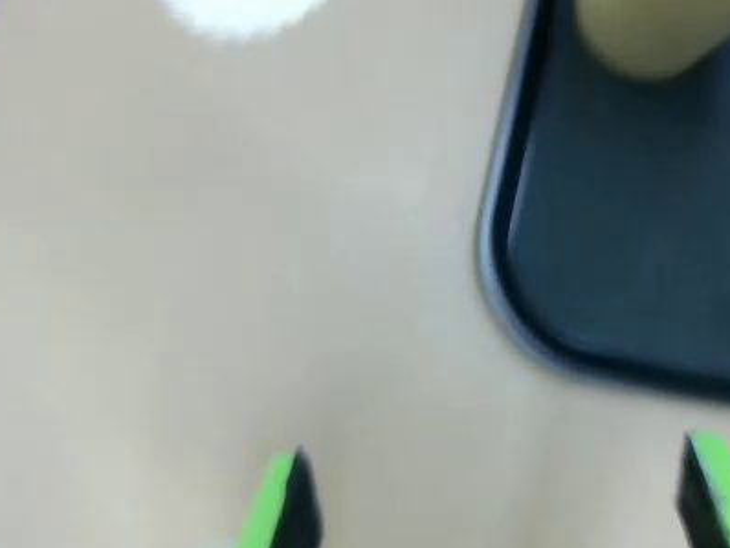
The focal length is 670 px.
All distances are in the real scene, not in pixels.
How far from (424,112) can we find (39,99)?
195 millimetres

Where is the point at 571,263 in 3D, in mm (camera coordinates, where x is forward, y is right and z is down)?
(277, 88, -4)

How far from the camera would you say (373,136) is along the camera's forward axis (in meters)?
0.290

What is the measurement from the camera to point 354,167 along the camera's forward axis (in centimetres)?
29.0

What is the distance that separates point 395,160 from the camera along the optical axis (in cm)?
28.9

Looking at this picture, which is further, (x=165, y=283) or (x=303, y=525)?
(x=165, y=283)

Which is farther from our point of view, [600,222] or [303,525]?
[600,222]

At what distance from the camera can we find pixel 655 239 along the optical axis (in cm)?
27.5

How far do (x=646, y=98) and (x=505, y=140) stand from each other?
0.072 meters

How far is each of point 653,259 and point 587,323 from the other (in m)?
0.042

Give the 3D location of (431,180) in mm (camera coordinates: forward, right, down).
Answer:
(287, 29, -40)

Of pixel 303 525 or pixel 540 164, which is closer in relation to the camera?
pixel 303 525

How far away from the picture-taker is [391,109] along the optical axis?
290 mm

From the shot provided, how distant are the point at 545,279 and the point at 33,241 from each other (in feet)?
0.792

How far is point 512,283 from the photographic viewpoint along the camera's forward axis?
277 millimetres

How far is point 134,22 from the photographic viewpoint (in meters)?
0.305

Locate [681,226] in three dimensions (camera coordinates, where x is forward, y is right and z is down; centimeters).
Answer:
(27.4, 14.0, -2.1)

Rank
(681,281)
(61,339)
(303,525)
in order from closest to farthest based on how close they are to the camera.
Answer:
(303,525)
(681,281)
(61,339)

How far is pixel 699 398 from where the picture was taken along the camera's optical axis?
0.265m

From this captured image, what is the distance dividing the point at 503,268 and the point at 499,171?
4.1 centimetres

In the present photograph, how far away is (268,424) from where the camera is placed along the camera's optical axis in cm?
28.6

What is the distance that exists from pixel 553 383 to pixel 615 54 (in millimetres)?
148

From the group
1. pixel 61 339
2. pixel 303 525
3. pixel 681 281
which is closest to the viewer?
pixel 303 525
